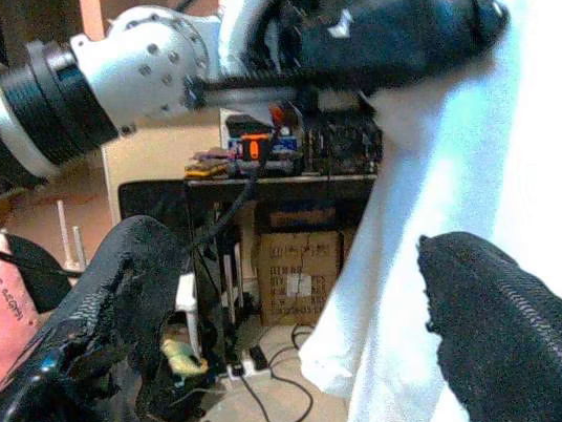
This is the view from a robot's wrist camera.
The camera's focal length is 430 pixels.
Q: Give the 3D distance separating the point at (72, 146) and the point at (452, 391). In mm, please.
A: Straight line: 220 millimeters.
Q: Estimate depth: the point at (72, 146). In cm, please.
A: Approximately 23 centimeters.
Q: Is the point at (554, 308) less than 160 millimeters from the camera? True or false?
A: true
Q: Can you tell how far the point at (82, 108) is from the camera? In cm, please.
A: It's 22 centimeters away.
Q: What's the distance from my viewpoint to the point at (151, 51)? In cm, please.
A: The depth is 21 centimeters.
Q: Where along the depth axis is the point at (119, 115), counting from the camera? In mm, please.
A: 229 millimeters, roughly.
